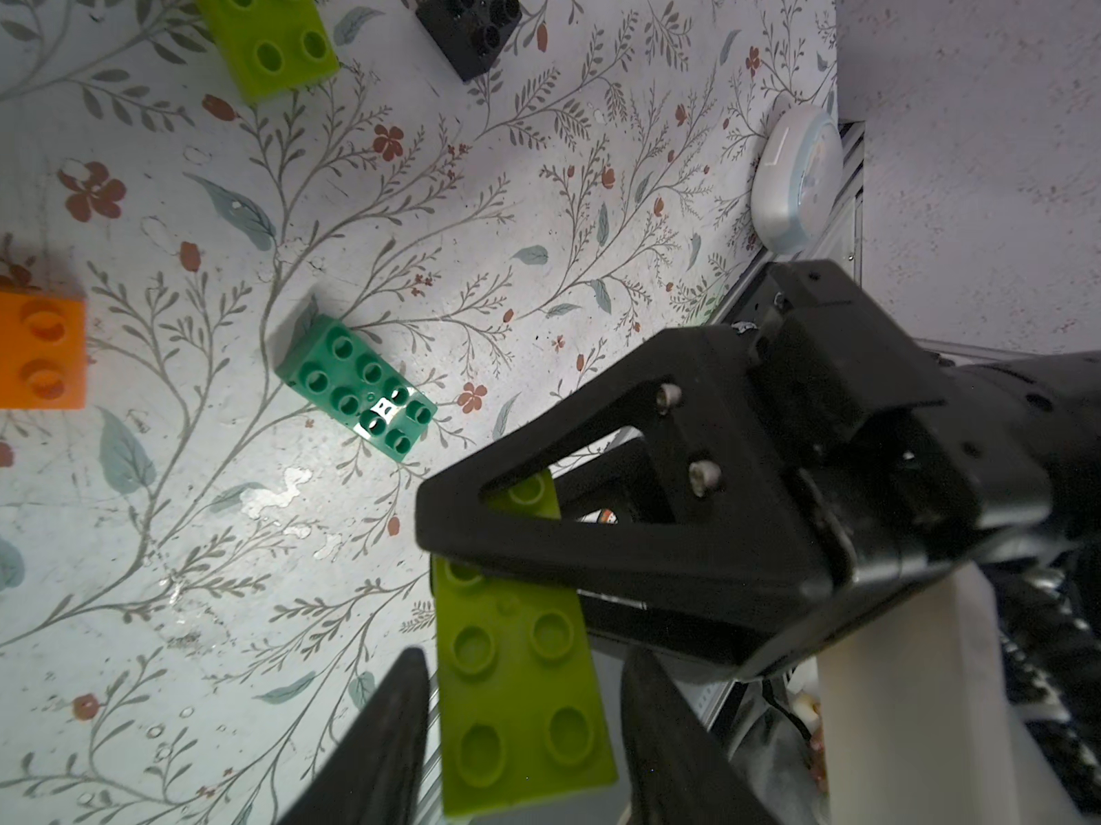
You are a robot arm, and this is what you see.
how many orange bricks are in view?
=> There is one orange brick, partly cut off at the left edge.
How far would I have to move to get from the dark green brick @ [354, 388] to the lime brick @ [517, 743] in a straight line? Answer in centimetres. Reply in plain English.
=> Taking depth into account, the dark green brick @ [354, 388] and the lime brick @ [517, 743] are 15.3cm apart.
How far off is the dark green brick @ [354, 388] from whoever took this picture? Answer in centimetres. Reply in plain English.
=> Seen from the camera, the dark green brick @ [354, 388] lies at a depth of 19.9cm.
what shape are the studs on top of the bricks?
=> round, short cylinders
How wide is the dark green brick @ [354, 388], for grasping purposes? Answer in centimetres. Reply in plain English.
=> The dark green brick @ [354, 388] is approximately 3.2cm in width.
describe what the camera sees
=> A black robot gripper is holding a lime toy brick over a floral-patterned surface with a few other coloured toy bricks scattered on it.
